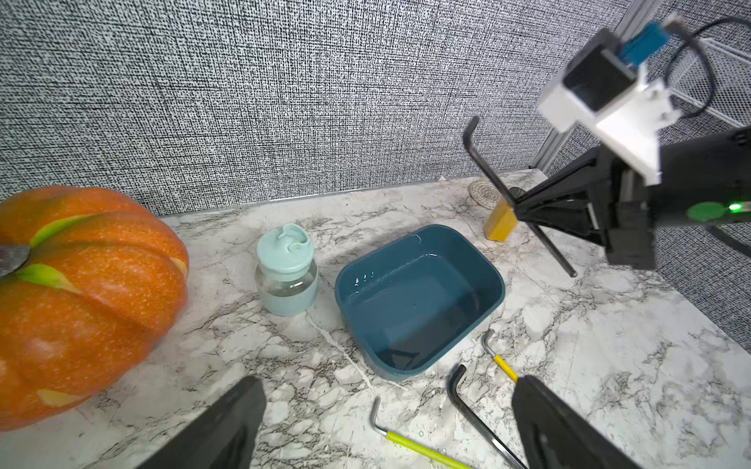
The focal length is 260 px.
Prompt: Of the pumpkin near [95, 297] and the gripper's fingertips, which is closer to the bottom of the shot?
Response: the gripper's fingertips

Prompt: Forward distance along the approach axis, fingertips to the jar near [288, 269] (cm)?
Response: 19.1 cm

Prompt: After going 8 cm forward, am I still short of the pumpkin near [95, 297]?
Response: yes

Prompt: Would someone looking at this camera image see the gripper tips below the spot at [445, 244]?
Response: yes

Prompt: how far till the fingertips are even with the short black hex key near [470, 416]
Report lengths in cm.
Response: 13.5 cm

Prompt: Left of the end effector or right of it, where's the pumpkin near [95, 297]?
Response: left

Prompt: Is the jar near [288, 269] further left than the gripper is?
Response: yes

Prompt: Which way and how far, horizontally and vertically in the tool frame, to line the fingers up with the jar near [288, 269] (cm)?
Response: 10.8 cm to the left, then 7.8 cm down

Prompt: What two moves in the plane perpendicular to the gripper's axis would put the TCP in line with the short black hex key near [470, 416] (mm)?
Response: 110 mm to the right, then 244 mm down

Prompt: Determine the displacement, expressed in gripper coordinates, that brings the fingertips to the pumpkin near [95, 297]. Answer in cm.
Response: 25.0 cm to the left, then 5.7 cm down, then 11.9 cm forward

